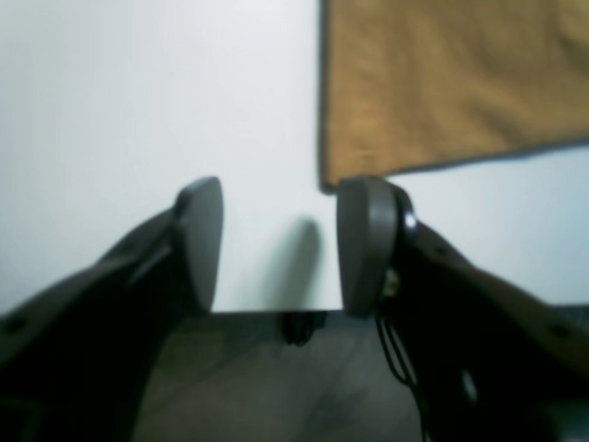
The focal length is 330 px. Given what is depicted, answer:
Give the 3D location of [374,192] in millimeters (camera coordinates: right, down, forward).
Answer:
(21, -7, 88)

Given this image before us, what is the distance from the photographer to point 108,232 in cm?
12.9

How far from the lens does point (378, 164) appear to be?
5.73 inches

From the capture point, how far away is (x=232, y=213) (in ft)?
0.46

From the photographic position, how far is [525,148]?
0.531 ft

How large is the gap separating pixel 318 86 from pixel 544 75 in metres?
0.11

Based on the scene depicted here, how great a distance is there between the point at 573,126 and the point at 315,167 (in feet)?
0.43

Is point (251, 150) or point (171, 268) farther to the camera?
point (251, 150)

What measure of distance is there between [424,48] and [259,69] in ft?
0.23

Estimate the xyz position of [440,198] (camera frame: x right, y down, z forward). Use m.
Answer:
(0.069, -0.011, 0.160)

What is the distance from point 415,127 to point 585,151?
0.330 feet

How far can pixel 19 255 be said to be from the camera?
0.406ft

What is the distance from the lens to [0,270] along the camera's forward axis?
4.86 inches

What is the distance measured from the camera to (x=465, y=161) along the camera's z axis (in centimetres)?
15.8

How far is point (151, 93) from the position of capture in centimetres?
12.0

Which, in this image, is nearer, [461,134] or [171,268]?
[171,268]

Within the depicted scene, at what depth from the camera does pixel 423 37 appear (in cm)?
13.7

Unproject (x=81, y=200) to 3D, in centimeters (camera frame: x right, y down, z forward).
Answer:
(-8.1, -0.8, 12.4)

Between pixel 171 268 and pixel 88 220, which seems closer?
pixel 171 268

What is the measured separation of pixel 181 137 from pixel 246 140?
0.03 meters

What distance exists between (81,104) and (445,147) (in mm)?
147
